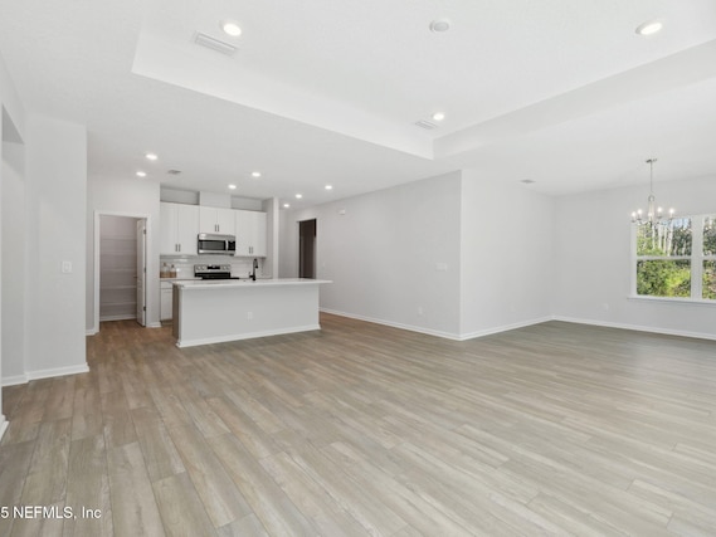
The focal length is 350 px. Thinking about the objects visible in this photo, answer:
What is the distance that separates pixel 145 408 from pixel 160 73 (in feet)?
9.14

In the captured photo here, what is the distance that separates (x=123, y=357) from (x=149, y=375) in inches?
39.1

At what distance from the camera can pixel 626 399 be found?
10.5ft

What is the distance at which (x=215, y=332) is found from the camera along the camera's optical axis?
534cm

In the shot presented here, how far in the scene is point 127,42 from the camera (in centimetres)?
250

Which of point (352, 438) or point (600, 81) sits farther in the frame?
point (600, 81)

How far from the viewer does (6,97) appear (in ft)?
9.24

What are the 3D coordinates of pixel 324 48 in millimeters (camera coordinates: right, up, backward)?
(-274, 1806, -2890)

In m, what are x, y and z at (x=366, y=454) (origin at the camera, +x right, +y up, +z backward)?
(0.06, -1.20, -2.26)

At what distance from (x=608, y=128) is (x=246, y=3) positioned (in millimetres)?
3700

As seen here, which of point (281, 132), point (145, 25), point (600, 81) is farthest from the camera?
point (281, 132)

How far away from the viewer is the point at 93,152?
4879 millimetres

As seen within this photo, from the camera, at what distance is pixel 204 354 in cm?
467

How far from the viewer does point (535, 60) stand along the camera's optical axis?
300 centimetres

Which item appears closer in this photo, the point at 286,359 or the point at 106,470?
the point at 106,470

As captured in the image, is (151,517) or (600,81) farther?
(600,81)

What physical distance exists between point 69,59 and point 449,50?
2952 mm

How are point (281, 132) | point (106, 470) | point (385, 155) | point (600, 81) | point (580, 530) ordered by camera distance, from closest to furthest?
point (580, 530), point (106, 470), point (600, 81), point (281, 132), point (385, 155)

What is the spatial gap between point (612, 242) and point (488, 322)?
3.11 meters

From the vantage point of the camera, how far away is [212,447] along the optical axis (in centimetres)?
234

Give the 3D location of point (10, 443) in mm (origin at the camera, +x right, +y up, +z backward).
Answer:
(-2311, -1167, -2391)

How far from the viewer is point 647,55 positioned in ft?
9.50

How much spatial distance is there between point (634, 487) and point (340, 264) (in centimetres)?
665
